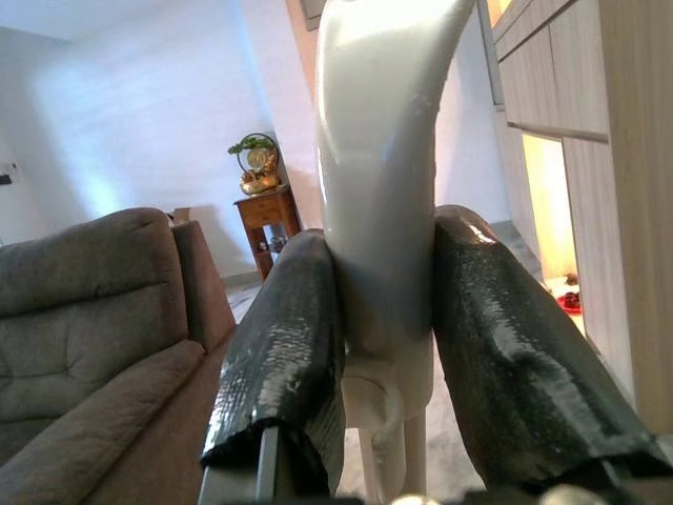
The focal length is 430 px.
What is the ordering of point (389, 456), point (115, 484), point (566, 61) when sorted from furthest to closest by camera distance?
point (566, 61) > point (115, 484) > point (389, 456)

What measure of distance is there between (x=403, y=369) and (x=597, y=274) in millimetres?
1317

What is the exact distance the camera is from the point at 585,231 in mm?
1239

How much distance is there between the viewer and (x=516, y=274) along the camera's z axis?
0.215 ft

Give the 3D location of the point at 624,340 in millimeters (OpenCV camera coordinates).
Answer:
(723, 234, 1080)

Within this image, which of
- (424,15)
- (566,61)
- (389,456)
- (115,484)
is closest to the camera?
(424,15)

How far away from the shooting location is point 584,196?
3.867 ft

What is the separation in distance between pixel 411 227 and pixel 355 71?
0.027m

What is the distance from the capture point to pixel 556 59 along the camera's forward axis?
1.270m

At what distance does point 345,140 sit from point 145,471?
103.3cm

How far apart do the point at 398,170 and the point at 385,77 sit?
0.015 m

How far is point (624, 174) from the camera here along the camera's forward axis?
0.911 metres

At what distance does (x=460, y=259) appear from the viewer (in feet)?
0.233

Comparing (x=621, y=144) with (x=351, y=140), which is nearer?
(x=351, y=140)

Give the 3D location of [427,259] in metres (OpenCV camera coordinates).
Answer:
(0.016, 0.002, 0.078)

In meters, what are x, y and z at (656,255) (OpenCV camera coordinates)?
(0.709, 0.016, 0.952)

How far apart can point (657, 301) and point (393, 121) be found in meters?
1.182

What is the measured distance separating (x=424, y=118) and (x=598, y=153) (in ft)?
3.705

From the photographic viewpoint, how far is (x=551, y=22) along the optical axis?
1273 mm

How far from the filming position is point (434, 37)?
0.216 ft

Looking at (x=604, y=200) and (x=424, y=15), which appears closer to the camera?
(x=424, y=15)

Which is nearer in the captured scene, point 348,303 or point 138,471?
point 348,303

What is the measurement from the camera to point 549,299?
64mm
